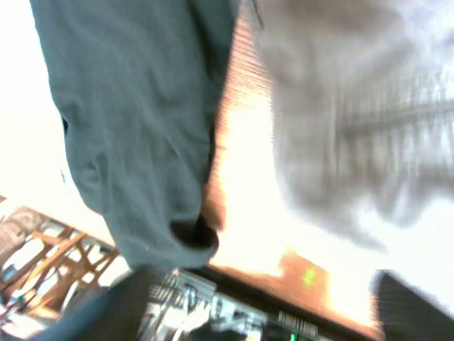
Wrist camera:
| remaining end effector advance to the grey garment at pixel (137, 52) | 0.129 m |
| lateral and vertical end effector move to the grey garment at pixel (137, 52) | 0.078 m to the left / 0.055 m up |
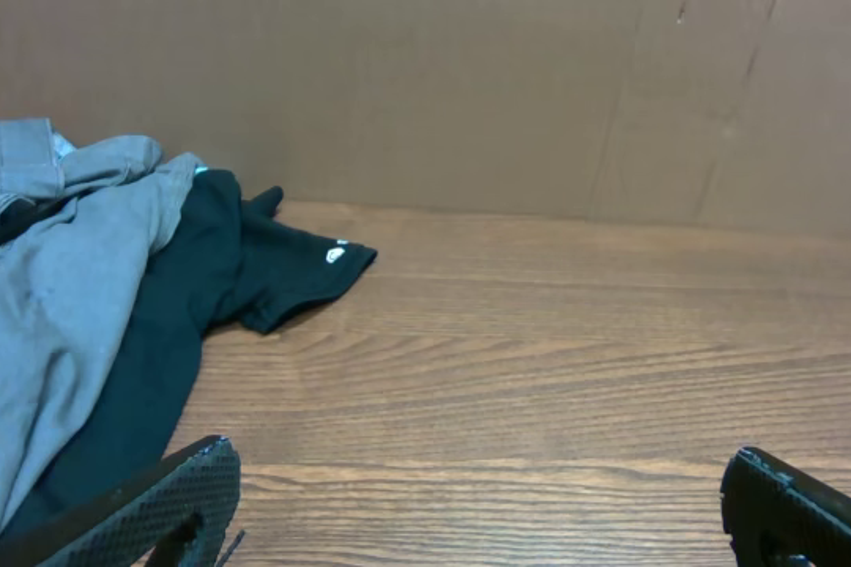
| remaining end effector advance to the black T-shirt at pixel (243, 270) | 0.319 m |
